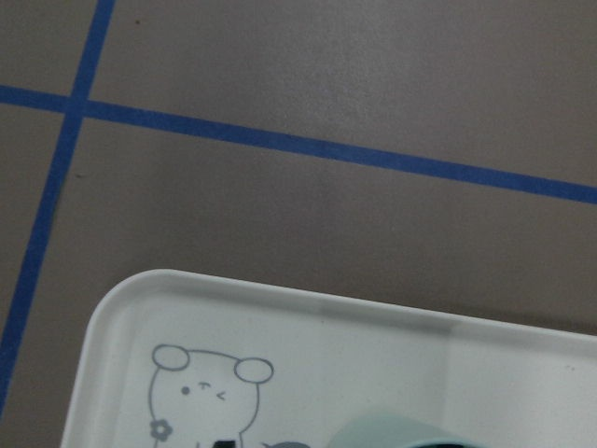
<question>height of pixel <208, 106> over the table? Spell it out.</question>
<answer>Zero millimetres.</answer>
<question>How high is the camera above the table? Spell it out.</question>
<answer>Two hundred twenty-six millimetres.</answer>
